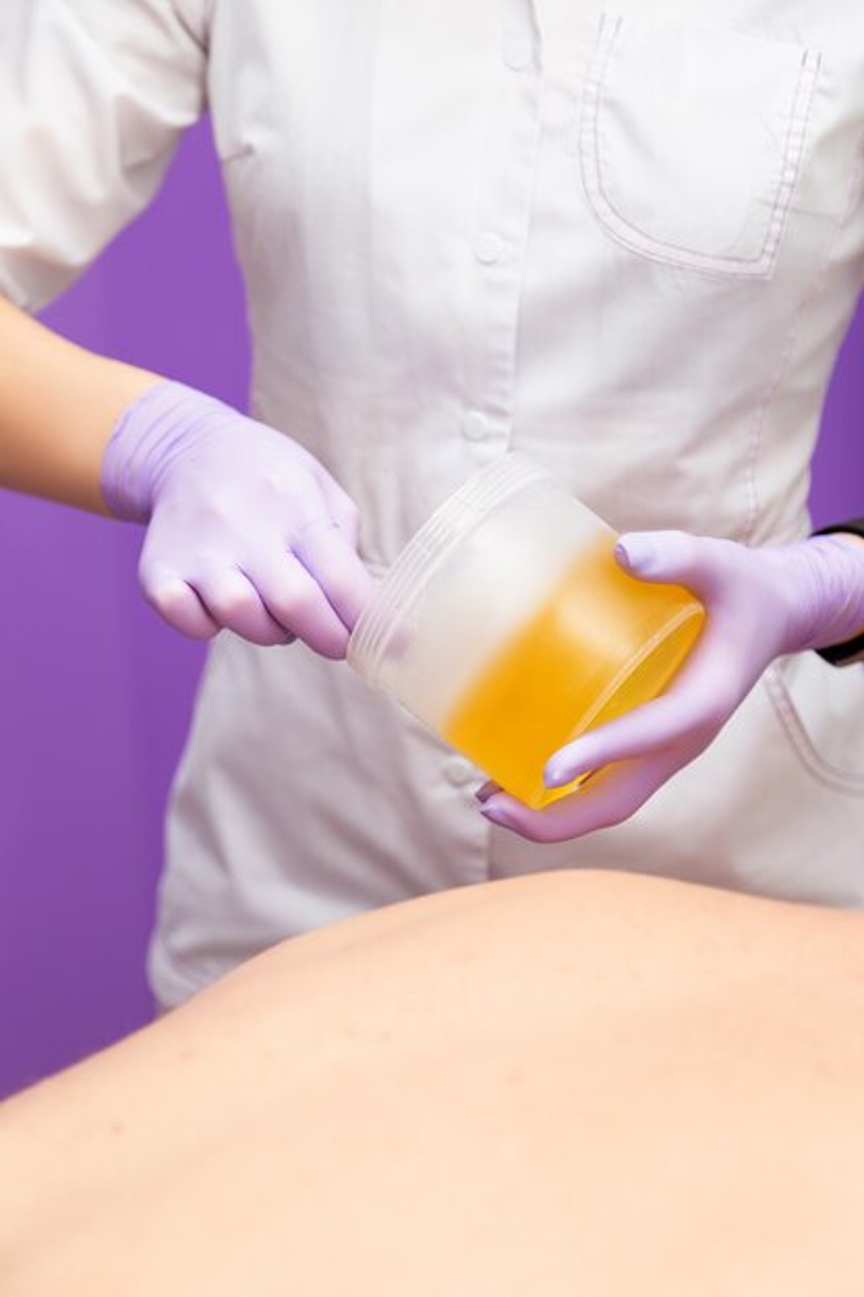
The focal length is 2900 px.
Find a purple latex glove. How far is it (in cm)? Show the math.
Pixel: (235, 523)
Edges: (125, 411), (347, 643)
Size in pixels = √((347 - 125)² + (643 - 411)²) = 321 px
Actual size ≈ 13.2 cm
Distance = focal length × actual size / size in pixels = 2900 × 13.2 / 321 = 119.3 cm
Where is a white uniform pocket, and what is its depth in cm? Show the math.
Pixel: (695, 141)
Edges: (661, 17), (732, 276)
Size in pixels = √((732 - 661)² + (276 - 17)²) = 269 px
Actual size ≈ 11.8 cm
Distance = focal length × actual size / size in pixels = 2900 × 11.8 / 269 = 127.2 cm
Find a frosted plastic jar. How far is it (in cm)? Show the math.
Pixel: (519, 624)
Edges: (365, 608), (688, 649)
Size in pixels = √((688 - 365)² + (649 - 608)²) = 326 px
Actual size ≈ 12.0 cm
Distance = focal length × actual size / size in pixels = 2900 × 12.0 / 326 = 106.7 cm
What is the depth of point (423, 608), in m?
1.058
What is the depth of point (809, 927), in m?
1.128
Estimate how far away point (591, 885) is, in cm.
113.8
